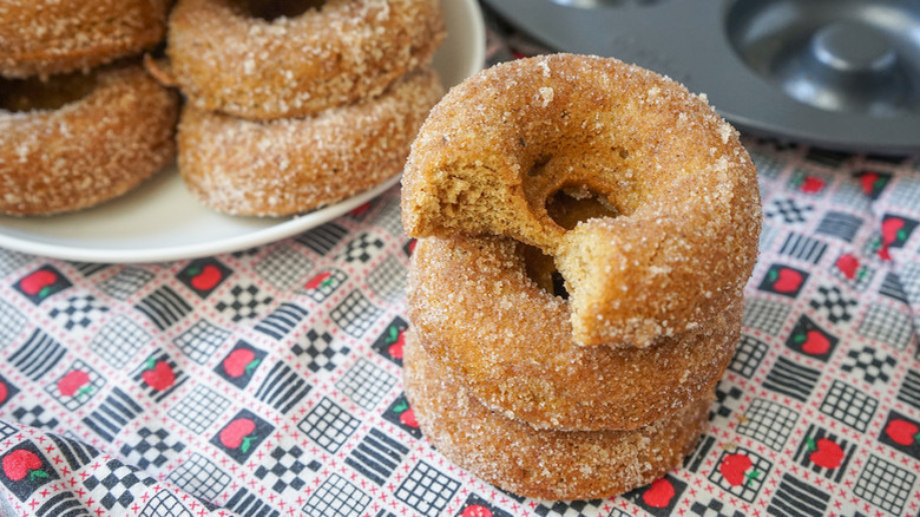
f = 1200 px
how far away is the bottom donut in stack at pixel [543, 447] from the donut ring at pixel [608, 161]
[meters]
0.071
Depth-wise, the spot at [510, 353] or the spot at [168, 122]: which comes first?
spot at [510, 353]
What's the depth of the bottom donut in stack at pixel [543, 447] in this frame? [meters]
0.290
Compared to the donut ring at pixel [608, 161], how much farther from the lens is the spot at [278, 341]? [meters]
0.057
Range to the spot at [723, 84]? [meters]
0.381
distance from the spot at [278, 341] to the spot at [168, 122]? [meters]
0.086
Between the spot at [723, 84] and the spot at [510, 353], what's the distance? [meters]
0.157
